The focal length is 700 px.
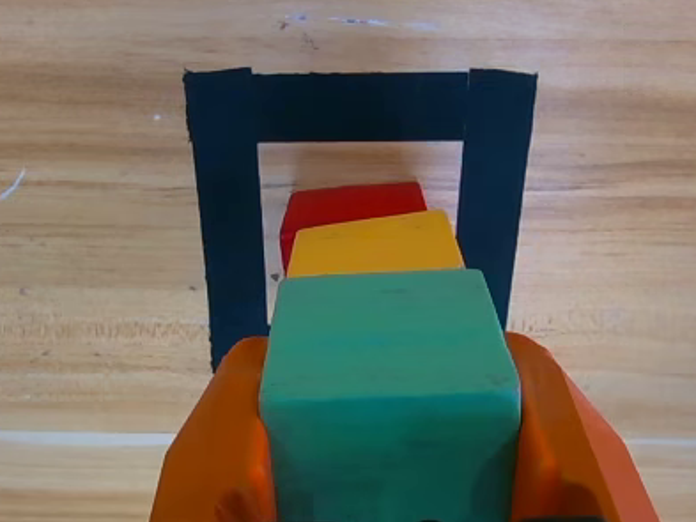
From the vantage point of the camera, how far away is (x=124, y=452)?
26.1 cm

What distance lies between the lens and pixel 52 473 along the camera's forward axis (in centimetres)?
26.6

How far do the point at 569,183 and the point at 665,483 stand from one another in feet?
0.431

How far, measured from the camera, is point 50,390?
25.1 centimetres

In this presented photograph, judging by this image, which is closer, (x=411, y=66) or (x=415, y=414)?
(x=415, y=414)

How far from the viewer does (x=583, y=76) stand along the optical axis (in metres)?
0.207

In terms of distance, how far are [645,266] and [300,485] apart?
0.521ft

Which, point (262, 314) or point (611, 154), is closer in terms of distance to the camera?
point (611, 154)

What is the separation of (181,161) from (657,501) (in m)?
0.220

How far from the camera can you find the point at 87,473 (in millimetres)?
266

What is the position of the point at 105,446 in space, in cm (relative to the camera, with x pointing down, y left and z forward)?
(7.1, 9.3, 26.1)

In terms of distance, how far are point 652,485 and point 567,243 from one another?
11.1 cm

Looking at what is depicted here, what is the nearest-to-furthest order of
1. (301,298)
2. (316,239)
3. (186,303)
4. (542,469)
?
(542,469) < (301,298) < (316,239) < (186,303)

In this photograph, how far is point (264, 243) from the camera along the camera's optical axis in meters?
0.228

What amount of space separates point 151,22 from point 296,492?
145mm

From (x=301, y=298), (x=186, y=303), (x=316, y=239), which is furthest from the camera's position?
(x=186, y=303)

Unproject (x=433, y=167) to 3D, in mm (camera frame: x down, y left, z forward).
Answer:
(-28, -26, 218)

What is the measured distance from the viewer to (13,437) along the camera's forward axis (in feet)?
0.851

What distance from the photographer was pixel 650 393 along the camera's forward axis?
249 millimetres

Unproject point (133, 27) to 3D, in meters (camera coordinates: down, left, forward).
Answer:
(-0.066, 0.061, 0.204)

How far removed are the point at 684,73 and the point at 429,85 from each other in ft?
0.241

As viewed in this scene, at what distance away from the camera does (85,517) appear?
10.80 inches

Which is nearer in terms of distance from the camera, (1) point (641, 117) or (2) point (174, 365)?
(1) point (641, 117)
